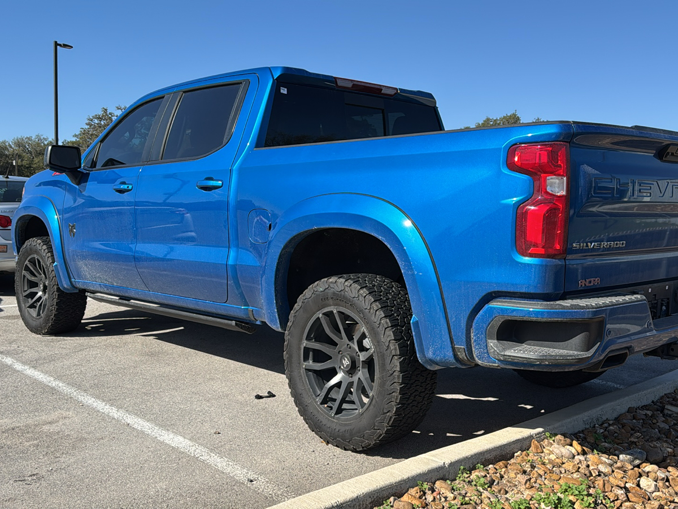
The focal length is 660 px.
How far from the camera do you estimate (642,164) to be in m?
3.15

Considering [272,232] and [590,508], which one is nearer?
[590,508]

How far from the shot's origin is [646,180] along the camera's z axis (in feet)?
10.4

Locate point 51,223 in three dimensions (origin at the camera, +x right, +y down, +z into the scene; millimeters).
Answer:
(-2546, -272, 5922)

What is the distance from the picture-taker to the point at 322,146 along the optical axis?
11.9 ft

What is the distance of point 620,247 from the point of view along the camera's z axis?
304 centimetres

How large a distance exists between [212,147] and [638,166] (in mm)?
2641

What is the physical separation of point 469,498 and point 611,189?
4.96ft

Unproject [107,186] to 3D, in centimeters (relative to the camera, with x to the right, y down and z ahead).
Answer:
(-182, -53, 524)

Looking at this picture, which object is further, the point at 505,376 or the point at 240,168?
the point at 505,376

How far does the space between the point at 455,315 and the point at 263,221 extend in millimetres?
1398

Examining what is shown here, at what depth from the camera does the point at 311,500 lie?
260 cm

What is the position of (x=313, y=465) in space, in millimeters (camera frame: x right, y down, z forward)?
(-124, 1045, 3271)

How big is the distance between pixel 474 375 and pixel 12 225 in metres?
4.69

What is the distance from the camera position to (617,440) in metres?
3.62

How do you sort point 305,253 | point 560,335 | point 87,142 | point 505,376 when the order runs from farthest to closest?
point 87,142 > point 505,376 > point 305,253 > point 560,335

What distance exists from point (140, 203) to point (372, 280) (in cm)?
225

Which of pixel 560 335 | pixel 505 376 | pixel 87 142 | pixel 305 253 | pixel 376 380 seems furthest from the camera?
pixel 87 142

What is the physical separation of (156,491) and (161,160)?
8.44 ft

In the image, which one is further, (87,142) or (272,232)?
(87,142)

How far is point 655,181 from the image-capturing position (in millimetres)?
3220

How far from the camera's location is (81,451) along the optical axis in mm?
3459

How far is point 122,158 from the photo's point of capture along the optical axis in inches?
209
